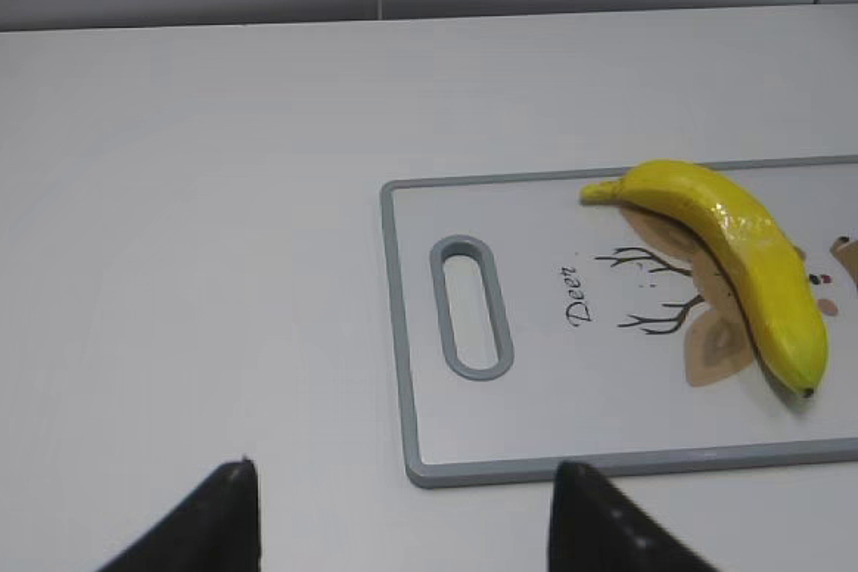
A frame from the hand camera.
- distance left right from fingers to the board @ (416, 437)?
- 1.0 cm to the right
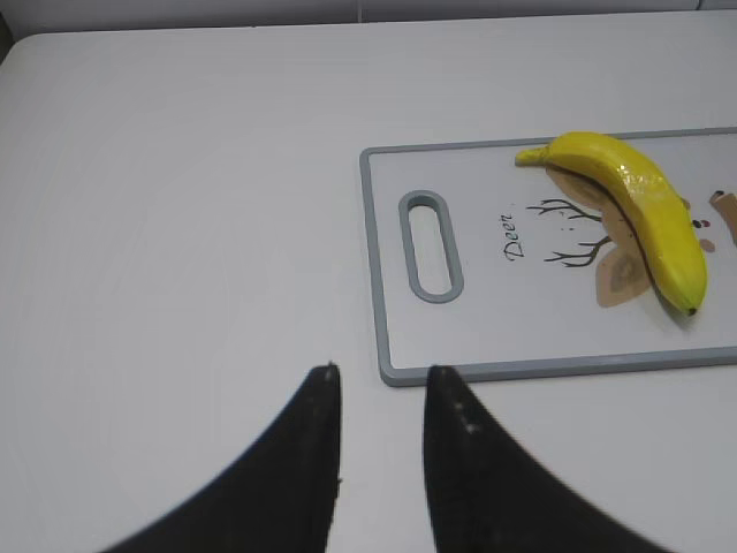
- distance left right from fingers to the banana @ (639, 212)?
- 19.6 cm to the right
